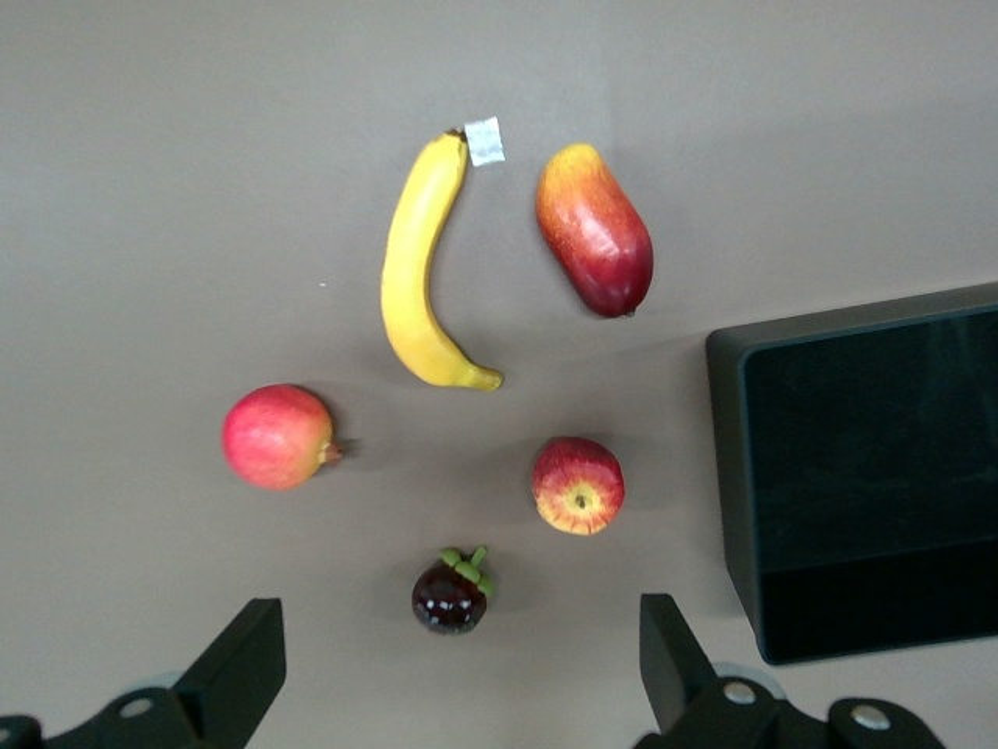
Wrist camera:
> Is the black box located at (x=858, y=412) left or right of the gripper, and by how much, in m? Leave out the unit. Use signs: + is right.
0.296
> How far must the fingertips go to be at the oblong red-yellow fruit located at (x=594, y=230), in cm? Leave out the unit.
29.2
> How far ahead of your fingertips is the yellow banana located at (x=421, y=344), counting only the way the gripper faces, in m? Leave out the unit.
0.284
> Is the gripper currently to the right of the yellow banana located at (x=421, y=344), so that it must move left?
Yes.
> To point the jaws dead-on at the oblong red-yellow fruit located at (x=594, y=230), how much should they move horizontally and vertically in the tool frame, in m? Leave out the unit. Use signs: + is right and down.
0.070, -0.141
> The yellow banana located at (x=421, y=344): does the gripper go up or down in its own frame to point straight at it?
up
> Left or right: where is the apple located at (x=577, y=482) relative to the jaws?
right
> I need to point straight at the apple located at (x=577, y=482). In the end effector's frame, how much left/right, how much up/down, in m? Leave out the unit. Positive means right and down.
0.063, 0.035
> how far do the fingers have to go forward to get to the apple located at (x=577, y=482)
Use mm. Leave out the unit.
272
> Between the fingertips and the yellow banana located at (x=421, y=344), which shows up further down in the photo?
The fingertips.
